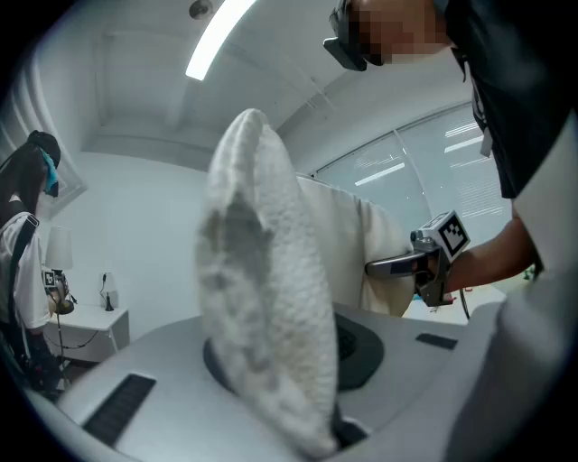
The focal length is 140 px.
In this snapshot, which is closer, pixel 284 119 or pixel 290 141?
pixel 284 119

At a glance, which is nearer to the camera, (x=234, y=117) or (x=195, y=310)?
(x=195, y=310)

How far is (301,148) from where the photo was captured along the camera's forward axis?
2.075 m

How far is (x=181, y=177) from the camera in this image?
150.7cm

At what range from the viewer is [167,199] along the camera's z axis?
4.428 feet

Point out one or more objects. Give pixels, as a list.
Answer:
- cushion (263, 297)

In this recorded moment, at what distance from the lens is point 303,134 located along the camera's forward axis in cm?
202.7

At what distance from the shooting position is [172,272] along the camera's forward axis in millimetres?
1261

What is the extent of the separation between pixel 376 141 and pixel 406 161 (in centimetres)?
41.4

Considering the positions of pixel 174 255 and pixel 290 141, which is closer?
pixel 174 255

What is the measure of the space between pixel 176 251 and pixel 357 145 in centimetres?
246.4

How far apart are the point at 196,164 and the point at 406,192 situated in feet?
9.083

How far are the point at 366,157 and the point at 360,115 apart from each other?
2.141ft

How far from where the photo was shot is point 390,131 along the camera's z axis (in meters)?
1.063

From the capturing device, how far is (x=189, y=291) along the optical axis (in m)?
1.336

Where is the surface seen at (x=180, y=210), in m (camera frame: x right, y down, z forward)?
(-1.381, -0.254, 1.446)

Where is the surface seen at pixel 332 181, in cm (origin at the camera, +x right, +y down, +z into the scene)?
(54.7, -62.0, 162.5)

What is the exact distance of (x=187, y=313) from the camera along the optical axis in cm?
124.9
